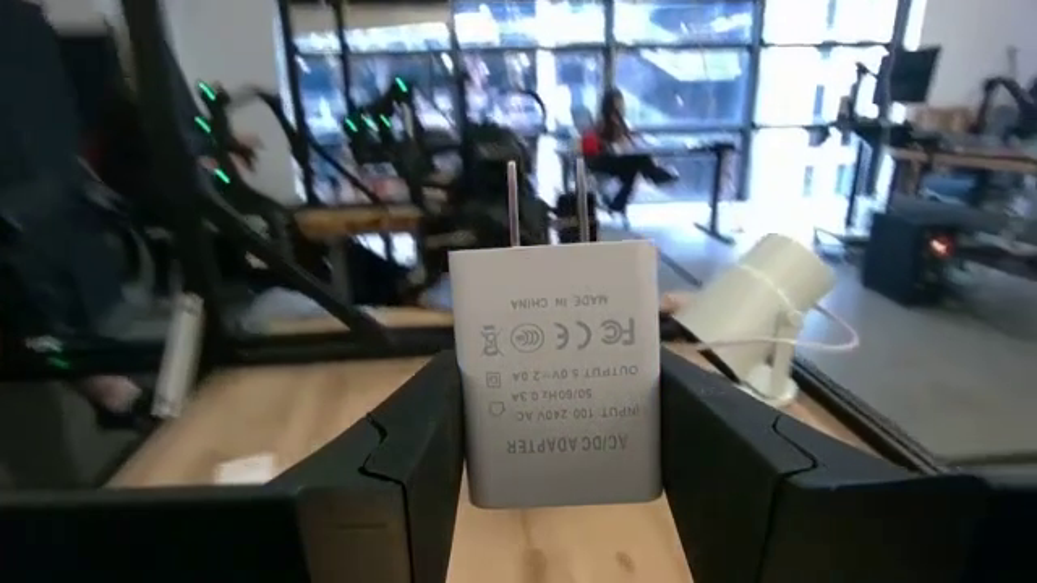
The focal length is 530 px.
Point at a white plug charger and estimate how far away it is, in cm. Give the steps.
Location: (556, 305)
Edges: (456, 338), (658, 329)
Size in the image = √((658 − 456)² + (338 − 329)²) = 202 px
True size ≈ 3.5 cm
Depth = focal length × true size / size in the image = 530 × 3.5 / 202 = 9.2 cm
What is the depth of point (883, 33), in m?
4.015
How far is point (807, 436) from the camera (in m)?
0.066
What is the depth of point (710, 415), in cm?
7.4
